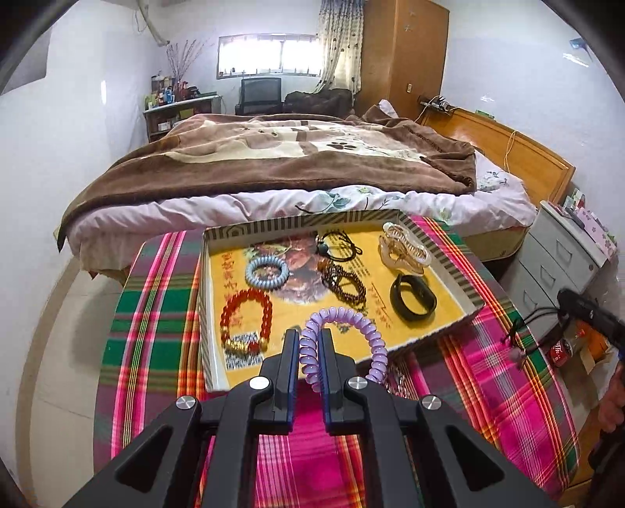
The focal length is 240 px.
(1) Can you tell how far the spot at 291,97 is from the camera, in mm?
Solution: 1891 mm
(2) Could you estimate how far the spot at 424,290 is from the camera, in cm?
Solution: 28.0 cm
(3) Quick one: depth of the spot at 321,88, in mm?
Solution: 2001 mm
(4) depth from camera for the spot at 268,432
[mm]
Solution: 67 mm
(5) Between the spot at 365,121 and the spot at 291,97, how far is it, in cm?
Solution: 82.1 cm
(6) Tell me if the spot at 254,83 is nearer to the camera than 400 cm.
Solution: Yes
